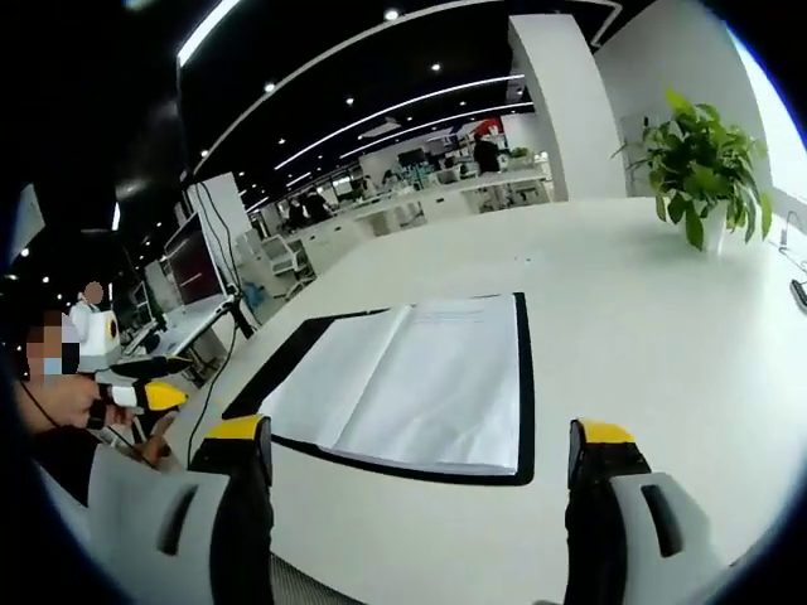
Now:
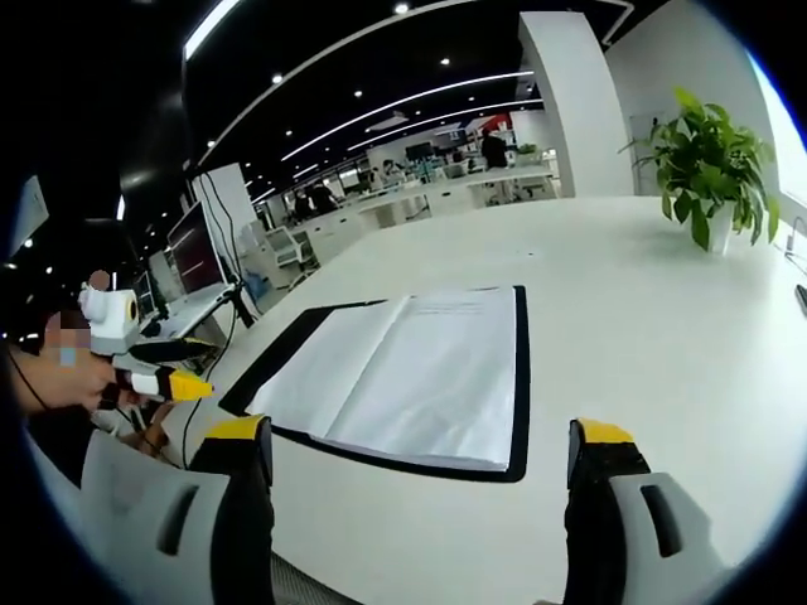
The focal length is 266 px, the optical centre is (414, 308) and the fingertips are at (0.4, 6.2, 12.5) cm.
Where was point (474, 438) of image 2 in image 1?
[483, 444]
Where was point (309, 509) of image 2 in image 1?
[320, 519]
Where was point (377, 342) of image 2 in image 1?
[381, 352]
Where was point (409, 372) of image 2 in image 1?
[414, 381]
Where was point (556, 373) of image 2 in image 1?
[558, 378]
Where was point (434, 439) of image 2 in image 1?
[443, 446]
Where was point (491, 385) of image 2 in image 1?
[495, 392]
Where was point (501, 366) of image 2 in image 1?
[504, 373]
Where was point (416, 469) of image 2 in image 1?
[426, 476]
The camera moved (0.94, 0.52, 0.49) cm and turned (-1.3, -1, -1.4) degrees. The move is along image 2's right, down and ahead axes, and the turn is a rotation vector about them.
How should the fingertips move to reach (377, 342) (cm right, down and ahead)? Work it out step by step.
Match in image 1: (381, 352)
Lens distortion: small
With the camera's turn undone = (381, 352) rotated by (1.3, 1, 1.4) degrees = (385, 345)
Shift in x = 385 - 377 = 8 px, too small to triangulate
Depth by eye: about 38.2 cm
Right of the camera = (x - centre x) * depth / focal length = (377 - 414) * 38.2 / 266 = -5.3 cm
Down from the camera = (y - centre y) * depth / focal length = (342 - 308) * 38.2 / 266 = 4.9 cm
From the fingertips = (right, down, depth) - fingertips = (-5.3, 4.9, 38.2) - (0.4, 6.2, 12.5) = (-5.7, -1.3, 25.7) cm
If I closed now, would that point be between the fingertips? no
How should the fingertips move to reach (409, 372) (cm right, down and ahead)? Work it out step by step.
Match in image 1: (414, 381)
Lens distortion: small
With the camera's turn undone = (414, 381) rotated by (1.3, 1, 1.4) degrees = (417, 375)
Shift in x = 417 - 409 = 8 px, too small to triangulate
Depth by eye: about 30.8 cm
Right of the camera: about -0.6 cm
Down from the camera: about 7.6 cm
From the fingertips = (right, down, depth) - fingertips = (-0.6, 7.6, 30.8) - (0.4, 6.2, 12.5) = (-1.0, 1.4, 18.3) cm
If I closed now, would that point be between the fingertips? no
